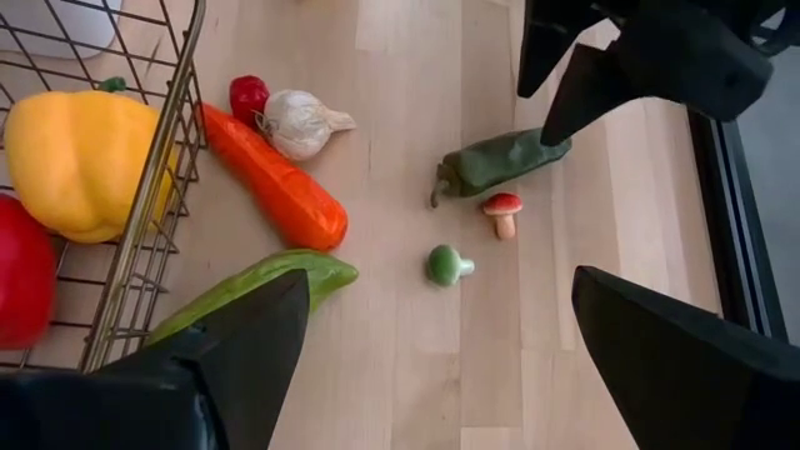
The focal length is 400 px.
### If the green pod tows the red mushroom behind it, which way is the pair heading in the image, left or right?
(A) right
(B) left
(B) left

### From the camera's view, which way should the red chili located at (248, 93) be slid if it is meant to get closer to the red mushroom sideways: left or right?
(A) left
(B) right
(B) right

